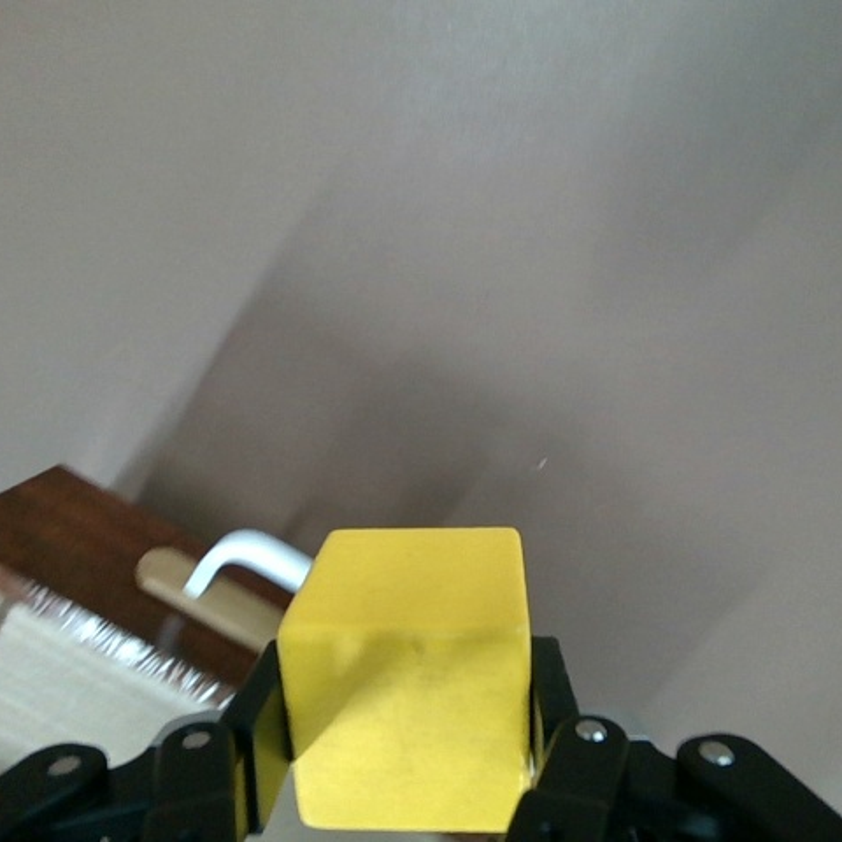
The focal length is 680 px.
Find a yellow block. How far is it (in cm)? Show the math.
Position in the image: (404, 639)
Edge pixels: (283, 680), (528, 680)
Size in the image = 528 - 283 = 245 px
Actual size ≈ 4.7 cm
Depth = focal length * actual size / size in the image = 680 * 4.7 / 245 = 13.0 cm
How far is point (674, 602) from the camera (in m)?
0.429
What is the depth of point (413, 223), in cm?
36.9
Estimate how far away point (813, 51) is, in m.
0.342
